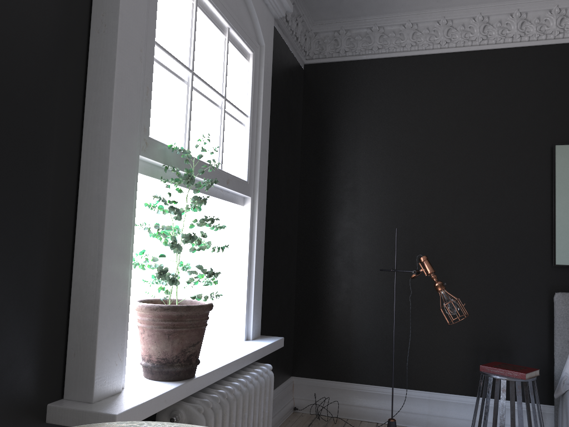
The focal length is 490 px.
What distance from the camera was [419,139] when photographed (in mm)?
4739

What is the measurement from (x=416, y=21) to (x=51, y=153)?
402 cm

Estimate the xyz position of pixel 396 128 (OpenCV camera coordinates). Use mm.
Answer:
(1093, -924, 4812)

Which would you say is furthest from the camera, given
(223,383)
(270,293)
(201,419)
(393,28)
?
(393,28)

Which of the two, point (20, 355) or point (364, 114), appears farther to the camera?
point (364, 114)

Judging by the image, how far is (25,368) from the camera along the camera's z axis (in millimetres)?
1698

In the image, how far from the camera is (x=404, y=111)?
15.8 feet

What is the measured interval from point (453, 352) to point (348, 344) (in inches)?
37.9

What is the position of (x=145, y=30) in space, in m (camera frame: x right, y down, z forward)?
(-0.61, -0.85, 2.17)

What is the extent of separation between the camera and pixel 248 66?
3.41 metres

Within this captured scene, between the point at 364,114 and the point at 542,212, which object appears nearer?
the point at 542,212

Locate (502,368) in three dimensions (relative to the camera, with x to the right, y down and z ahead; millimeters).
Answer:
(1668, 1111, 3778)

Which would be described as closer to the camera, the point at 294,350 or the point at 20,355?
the point at 20,355

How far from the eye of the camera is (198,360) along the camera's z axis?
231cm

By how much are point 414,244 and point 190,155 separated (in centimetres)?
296

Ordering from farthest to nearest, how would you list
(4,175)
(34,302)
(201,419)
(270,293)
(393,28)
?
(393,28)
(270,293)
(201,419)
(34,302)
(4,175)

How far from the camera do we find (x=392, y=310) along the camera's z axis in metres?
4.68

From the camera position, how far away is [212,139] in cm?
289

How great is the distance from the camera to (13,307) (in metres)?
1.65

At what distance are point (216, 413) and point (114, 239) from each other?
3.22 feet

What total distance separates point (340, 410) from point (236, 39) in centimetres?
344

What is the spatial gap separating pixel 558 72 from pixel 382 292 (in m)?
2.55

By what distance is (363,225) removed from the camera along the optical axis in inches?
190
